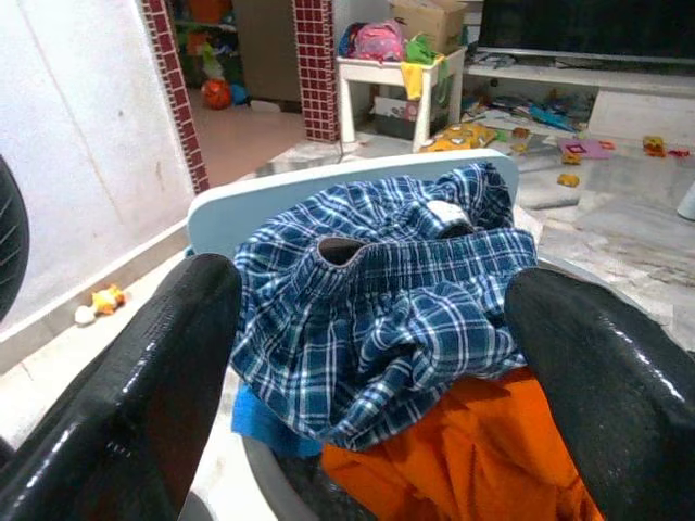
### What distance separates the plaid garment @ column 380, row 294 from the camera?
around 27.5 cm

### How far is the spot at column 597, row 381 from where the picture was taken?
around 7.1 cm

### what is distance of the spot at column 316, row 389 to the camera
around 23.5 cm

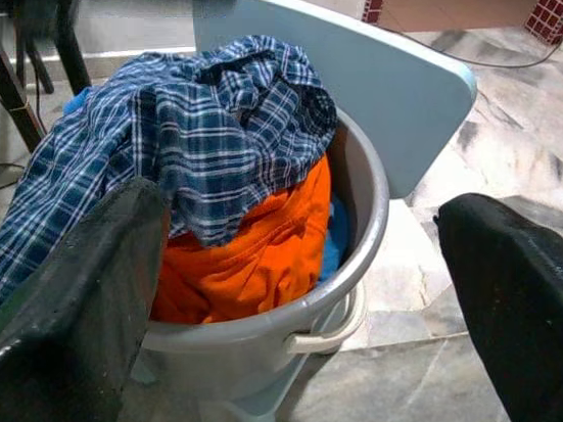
### What distance separates the blue plaid shirt @ column 215, row 127 from the camera?
around 30.4 cm

### How far is the grey bucket @ column 357, row 220 from where the picture was taken?
around 43.3 cm

### what is distance of the spot at column 192, row 258 to the camera
around 32.1 cm

